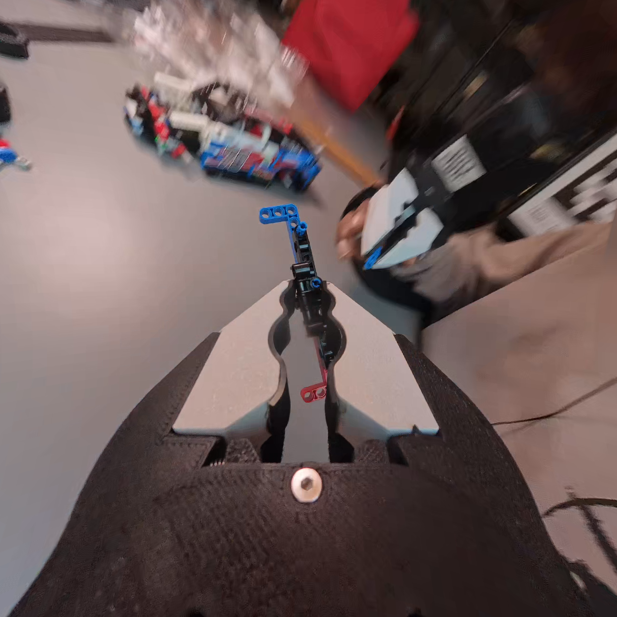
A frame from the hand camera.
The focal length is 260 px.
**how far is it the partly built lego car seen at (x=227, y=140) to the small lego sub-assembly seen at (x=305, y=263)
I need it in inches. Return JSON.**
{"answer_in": 10.0}

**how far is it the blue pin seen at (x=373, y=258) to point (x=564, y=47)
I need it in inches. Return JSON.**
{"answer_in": 231.4}

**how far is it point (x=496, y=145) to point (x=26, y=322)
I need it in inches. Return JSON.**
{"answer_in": 14.0}

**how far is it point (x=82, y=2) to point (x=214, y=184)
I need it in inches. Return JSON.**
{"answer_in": 12.9}

